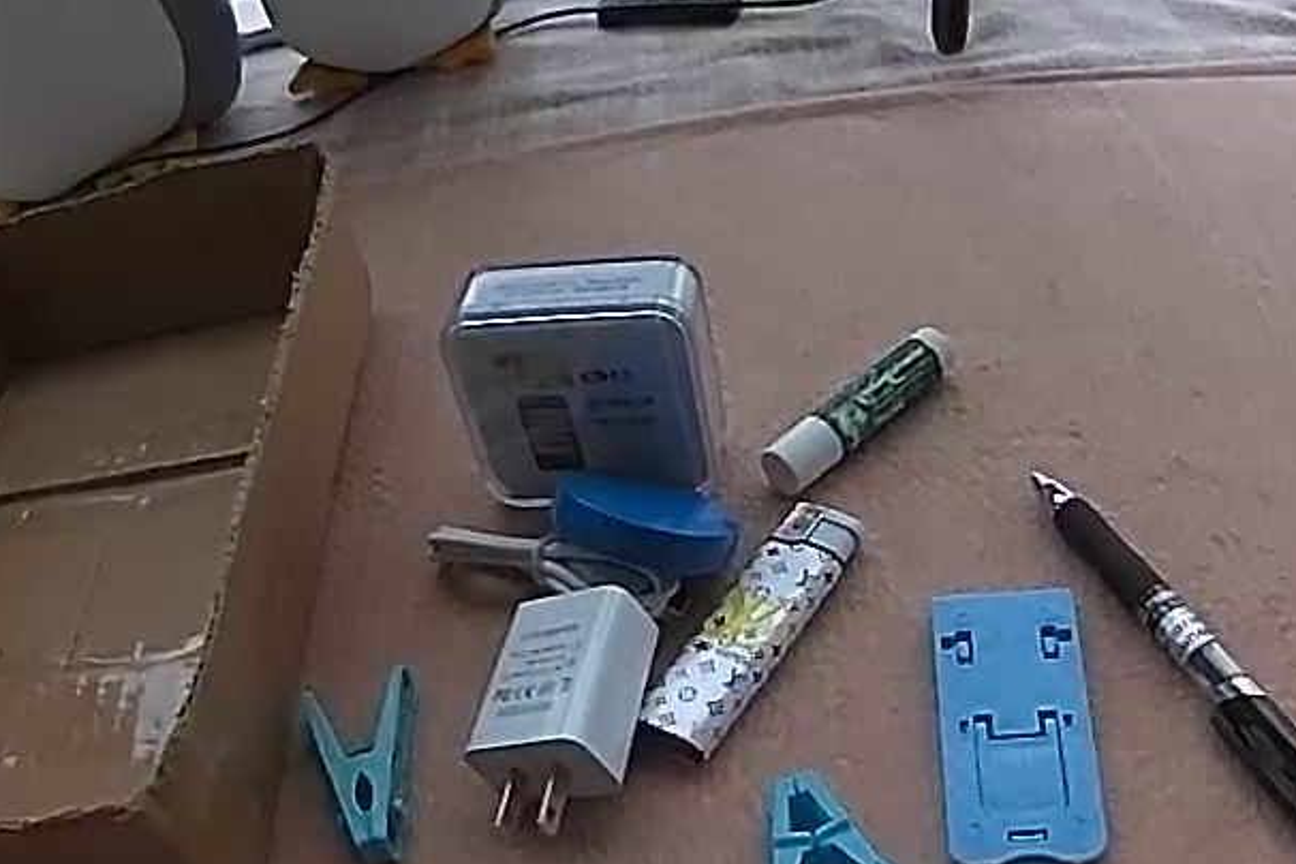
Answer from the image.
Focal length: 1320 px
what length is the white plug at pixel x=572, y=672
I'd say 55 millimetres.
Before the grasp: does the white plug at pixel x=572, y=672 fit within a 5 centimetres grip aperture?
yes
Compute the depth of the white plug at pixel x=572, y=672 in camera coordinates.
That's 308 millimetres.
